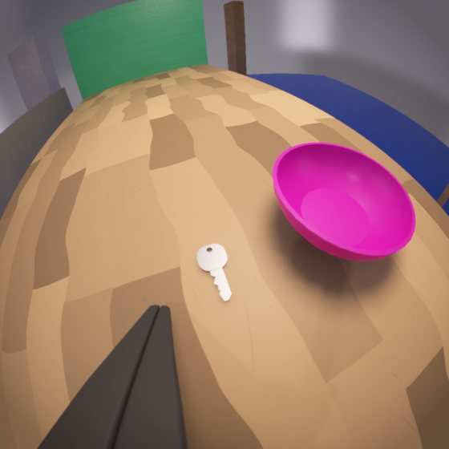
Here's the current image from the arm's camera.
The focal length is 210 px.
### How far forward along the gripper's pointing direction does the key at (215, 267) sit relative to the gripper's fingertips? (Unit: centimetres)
2.7 cm ahead.

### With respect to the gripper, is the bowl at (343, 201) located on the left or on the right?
Confirmed: right.

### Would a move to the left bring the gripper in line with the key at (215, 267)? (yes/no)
No.

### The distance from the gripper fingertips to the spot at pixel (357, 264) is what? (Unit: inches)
About 5.3 in.

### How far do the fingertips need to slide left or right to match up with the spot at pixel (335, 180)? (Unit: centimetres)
Probably 14.2 cm right.

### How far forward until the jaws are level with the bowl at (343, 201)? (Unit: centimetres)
6.4 cm along the approach axis.

